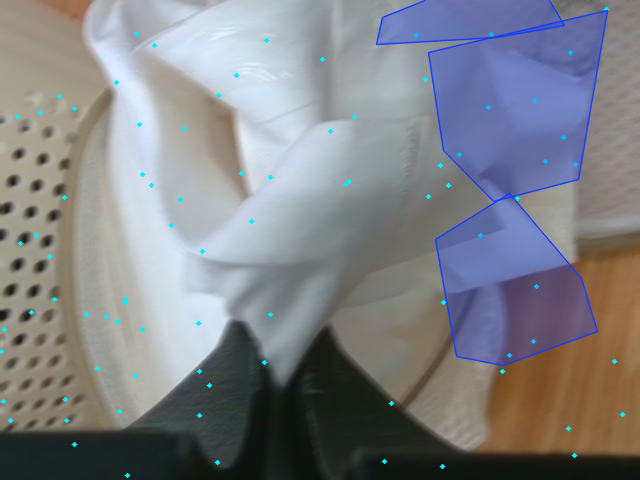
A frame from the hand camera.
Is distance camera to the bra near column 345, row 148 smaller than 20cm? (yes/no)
Yes
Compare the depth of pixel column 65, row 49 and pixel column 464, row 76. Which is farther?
pixel column 65, row 49
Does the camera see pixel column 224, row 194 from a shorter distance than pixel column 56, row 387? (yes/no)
Yes
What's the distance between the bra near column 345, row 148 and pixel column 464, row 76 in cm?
3.2
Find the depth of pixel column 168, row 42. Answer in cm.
11.6
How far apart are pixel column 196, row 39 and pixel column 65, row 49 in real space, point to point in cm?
15.3
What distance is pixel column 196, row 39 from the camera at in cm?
11.3
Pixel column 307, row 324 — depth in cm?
10.7
